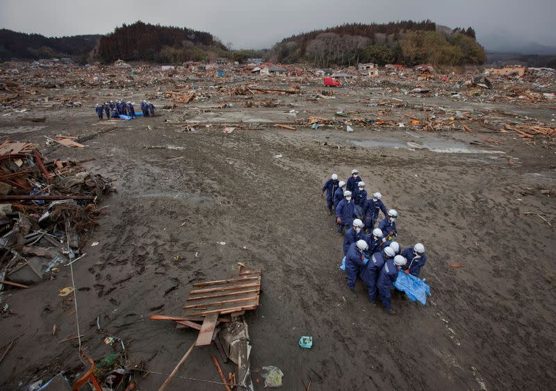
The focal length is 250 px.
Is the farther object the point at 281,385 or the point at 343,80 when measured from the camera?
the point at 343,80

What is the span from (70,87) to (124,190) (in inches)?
1480

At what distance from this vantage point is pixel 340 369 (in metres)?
3.84

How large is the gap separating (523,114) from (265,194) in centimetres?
2499

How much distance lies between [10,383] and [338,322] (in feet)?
16.3

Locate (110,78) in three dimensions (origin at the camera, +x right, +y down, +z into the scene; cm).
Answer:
(-3089, -2171, 4662)

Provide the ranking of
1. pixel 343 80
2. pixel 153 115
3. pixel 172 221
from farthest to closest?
1. pixel 343 80
2. pixel 153 115
3. pixel 172 221

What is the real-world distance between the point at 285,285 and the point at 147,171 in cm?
794

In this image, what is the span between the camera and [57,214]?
636 cm

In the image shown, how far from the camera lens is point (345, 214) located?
22.0 ft

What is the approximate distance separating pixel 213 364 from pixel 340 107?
23.3m

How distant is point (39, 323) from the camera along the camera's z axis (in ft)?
14.2

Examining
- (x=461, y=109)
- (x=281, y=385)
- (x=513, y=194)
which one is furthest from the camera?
(x=461, y=109)

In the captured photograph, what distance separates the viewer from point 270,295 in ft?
16.6

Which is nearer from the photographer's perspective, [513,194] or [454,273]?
[454,273]

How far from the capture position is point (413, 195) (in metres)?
8.98

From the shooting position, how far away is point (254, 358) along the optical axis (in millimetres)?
3971

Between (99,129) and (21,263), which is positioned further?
(99,129)

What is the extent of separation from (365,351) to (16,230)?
7.59 metres

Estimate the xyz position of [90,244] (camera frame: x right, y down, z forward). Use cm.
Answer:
(-466, 121, 628)

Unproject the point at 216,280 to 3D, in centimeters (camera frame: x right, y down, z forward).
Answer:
(-126, 176, 519)

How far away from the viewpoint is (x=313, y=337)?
4.28m

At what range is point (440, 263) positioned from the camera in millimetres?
5980
